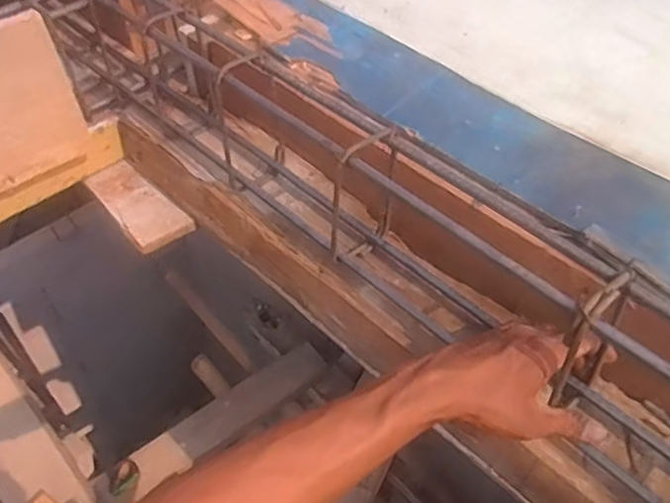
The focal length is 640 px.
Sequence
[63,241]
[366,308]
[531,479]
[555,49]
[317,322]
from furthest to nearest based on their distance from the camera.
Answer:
1. [63,241]
2. [555,49]
3. [317,322]
4. [366,308]
5. [531,479]

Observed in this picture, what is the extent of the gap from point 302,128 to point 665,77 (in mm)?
442

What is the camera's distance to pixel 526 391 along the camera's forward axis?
1.571 feet

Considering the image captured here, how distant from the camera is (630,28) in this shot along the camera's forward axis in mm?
794

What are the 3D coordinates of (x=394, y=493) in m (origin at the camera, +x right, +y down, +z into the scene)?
(0.153, 0.624, 1.655)

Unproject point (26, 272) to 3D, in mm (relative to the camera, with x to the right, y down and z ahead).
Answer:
(-1078, 74, 2240)

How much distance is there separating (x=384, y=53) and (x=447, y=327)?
340 mm

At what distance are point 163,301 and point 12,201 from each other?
1.98 metres

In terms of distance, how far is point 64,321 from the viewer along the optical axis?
97.26 inches

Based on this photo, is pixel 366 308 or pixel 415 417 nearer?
pixel 415 417

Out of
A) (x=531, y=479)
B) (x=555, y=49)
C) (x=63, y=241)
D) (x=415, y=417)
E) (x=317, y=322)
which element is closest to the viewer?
(x=415, y=417)

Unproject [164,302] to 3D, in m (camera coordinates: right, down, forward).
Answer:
(-0.715, 0.214, 2.694)

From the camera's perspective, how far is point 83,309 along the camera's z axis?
2492mm

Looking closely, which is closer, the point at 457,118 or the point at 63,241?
the point at 457,118

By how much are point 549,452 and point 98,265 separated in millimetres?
2173

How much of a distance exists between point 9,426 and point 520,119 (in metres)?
1.44

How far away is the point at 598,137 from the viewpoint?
2.107ft

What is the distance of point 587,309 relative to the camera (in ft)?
1.40

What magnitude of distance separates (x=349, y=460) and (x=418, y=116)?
38.0 cm

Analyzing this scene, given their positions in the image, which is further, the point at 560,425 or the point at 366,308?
the point at 366,308

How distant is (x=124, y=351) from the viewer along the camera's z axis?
2.72 metres

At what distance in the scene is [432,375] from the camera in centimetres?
47.7

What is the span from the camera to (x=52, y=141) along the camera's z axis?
727mm
